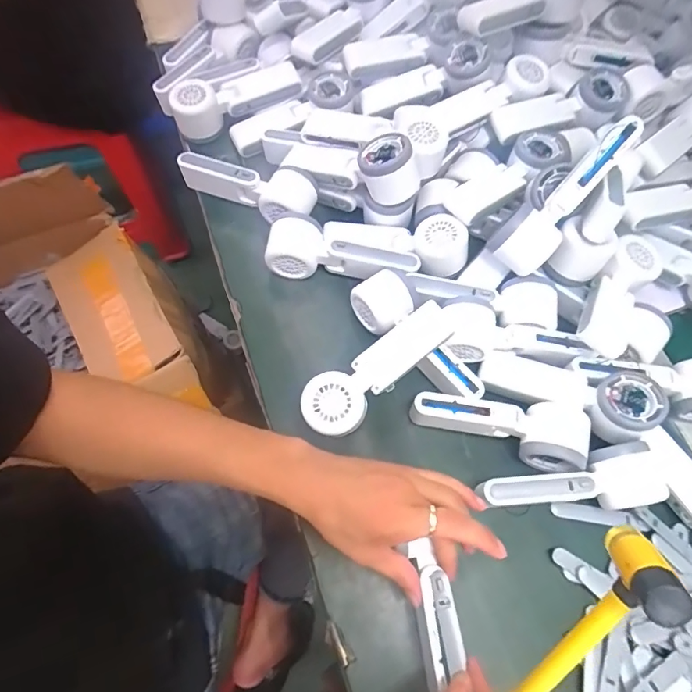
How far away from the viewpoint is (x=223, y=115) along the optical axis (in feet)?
1.852

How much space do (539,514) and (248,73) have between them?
61.1 centimetres

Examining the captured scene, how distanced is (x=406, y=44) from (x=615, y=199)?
33.0cm

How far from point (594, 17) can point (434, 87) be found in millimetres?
277

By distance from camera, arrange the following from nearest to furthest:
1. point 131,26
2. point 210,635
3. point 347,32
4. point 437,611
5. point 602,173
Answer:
point 437,611
point 602,173
point 210,635
point 347,32
point 131,26

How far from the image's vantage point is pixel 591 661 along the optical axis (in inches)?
15.25

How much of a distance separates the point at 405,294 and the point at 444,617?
296 millimetres

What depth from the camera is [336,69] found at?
22.87 inches

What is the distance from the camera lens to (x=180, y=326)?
742 mm

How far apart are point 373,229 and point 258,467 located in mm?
297

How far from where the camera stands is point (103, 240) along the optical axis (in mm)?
762

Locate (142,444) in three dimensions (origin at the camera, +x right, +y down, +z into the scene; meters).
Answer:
(-0.159, 0.077, 0.360)

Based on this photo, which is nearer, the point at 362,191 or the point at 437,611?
the point at 437,611

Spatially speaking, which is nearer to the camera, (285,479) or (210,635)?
(285,479)

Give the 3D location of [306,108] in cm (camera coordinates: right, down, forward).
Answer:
(-4.9, -29.3, 57.2)

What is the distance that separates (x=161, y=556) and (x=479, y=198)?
51.4 cm

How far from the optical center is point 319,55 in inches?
22.38

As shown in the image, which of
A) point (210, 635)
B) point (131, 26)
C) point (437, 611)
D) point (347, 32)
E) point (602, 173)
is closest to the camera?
point (437, 611)

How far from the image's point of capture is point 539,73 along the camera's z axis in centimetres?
54.8

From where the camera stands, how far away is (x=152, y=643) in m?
0.423

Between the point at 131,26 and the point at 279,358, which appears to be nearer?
the point at 279,358

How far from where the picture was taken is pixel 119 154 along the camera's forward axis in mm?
926

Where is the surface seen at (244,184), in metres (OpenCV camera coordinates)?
(-0.117, -0.185, 0.530)
